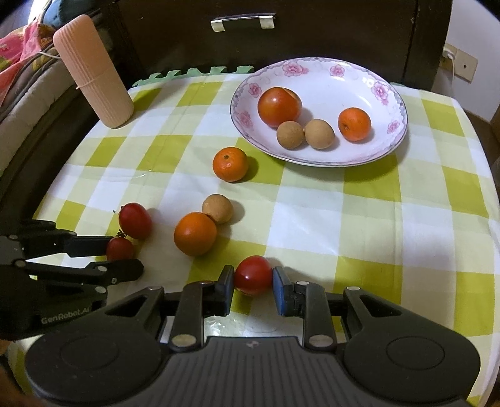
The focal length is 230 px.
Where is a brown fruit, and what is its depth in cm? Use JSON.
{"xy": [217, 207], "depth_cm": 18.5}
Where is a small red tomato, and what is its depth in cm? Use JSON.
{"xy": [254, 273], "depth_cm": 13.7}
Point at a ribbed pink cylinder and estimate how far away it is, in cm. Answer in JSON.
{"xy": [118, 108], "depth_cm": 27.7}
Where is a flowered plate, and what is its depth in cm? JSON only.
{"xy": [328, 85], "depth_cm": 24.7}
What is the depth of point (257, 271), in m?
0.138
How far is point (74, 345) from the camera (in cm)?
4.3
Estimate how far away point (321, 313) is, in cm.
7.2
